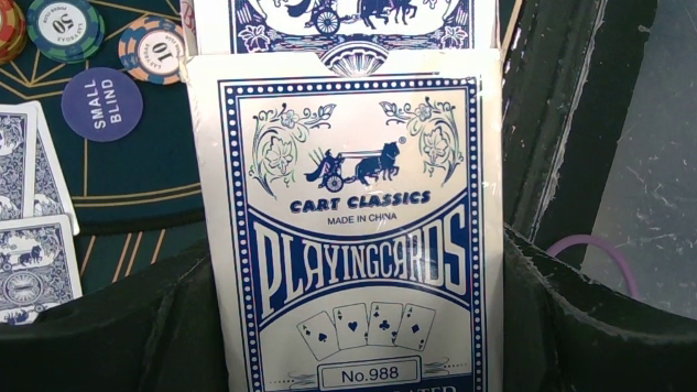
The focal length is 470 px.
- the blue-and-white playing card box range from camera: 9.9 cm
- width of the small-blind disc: 4.9 cm
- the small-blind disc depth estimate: 29.8 cm
